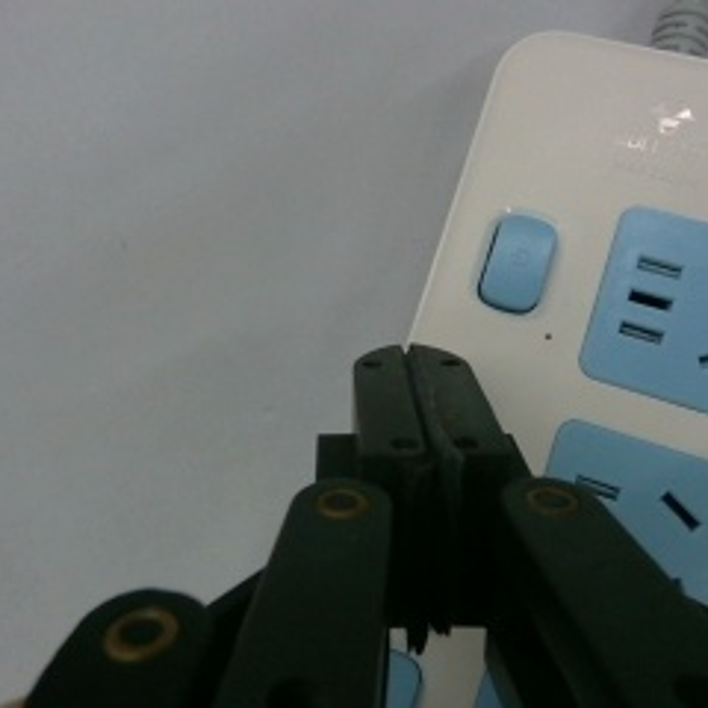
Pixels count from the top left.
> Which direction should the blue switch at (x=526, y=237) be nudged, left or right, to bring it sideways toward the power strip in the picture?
right
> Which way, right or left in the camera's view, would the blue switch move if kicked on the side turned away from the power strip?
right
